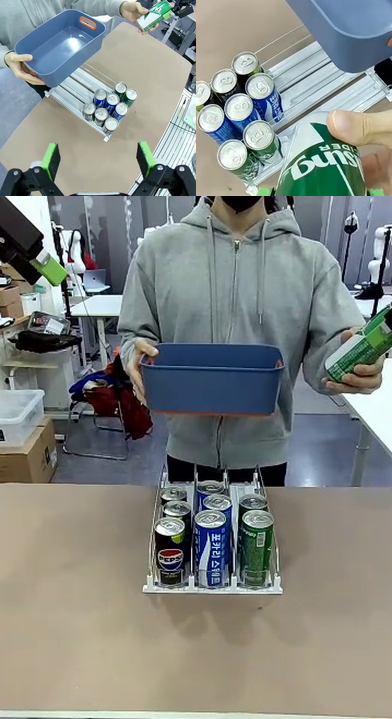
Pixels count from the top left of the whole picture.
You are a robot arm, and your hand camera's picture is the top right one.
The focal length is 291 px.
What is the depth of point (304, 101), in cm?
63.7
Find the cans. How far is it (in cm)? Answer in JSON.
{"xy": [239, 118], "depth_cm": 48.3}
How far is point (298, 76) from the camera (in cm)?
65.9
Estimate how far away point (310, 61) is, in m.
0.671
